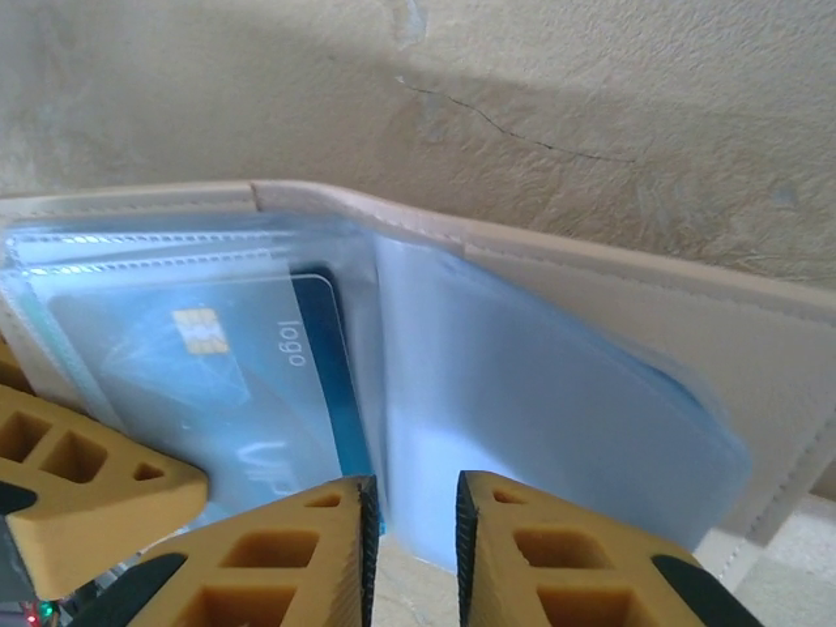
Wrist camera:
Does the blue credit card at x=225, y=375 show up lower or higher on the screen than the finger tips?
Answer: higher
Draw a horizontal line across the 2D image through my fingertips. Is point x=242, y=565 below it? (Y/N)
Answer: Y
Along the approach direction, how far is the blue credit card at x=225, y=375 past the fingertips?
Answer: 21 mm
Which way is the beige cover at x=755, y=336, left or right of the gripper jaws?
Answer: right
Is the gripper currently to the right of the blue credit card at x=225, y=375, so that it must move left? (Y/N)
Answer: Y
